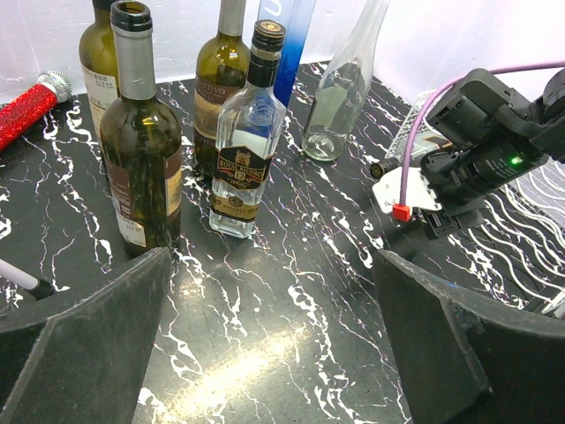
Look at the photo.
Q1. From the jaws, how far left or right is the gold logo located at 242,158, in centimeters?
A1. 3.6 cm to the left

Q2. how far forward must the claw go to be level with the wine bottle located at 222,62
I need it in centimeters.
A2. 32.3 cm

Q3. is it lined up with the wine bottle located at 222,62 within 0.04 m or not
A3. No

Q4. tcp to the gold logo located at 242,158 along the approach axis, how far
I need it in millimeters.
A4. 210 mm

